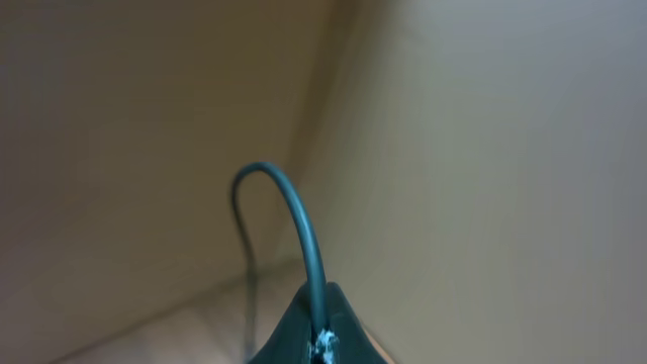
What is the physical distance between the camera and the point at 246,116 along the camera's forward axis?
1.671ft

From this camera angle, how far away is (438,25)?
0.49 m

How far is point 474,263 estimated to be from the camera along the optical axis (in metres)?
0.52

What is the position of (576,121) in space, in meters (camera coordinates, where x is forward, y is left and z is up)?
(0.395, -0.307, 0.074)

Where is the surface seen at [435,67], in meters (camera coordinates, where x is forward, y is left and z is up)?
(0.505, -0.171, 0.179)

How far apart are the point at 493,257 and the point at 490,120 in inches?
8.01

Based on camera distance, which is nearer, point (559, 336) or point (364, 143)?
point (559, 336)

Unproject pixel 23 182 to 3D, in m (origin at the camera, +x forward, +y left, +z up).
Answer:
(0.350, 0.325, 0.000)

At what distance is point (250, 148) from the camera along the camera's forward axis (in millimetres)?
546

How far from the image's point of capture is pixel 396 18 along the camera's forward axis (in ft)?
1.75

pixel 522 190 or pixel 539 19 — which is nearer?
pixel 539 19

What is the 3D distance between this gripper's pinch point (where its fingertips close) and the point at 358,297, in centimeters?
65.9

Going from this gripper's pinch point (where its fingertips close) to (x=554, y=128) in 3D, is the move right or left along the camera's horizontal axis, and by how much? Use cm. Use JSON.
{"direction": "right", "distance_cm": 29.2}

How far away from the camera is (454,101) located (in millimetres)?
494

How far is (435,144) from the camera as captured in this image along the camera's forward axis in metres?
0.53

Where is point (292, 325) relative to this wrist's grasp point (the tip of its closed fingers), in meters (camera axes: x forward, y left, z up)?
(-0.028, 0.006, 0.005)

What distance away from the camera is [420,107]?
534 mm

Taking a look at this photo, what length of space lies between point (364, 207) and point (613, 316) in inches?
15.46

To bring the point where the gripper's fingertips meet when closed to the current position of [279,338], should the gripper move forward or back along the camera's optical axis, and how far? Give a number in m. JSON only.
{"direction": "back", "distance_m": 0.035}

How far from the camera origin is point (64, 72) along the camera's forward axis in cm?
32.8

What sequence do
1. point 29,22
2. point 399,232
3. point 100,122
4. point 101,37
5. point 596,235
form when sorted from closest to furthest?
point 29,22
point 101,37
point 100,122
point 596,235
point 399,232

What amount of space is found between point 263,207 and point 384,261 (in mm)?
259

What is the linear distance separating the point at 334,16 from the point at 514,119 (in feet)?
1.03

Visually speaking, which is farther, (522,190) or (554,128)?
(522,190)

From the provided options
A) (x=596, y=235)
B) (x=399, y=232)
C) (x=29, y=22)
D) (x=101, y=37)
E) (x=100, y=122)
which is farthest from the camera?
(x=399, y=232)

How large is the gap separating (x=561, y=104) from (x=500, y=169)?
108 mm

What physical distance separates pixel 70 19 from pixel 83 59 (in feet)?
0.12
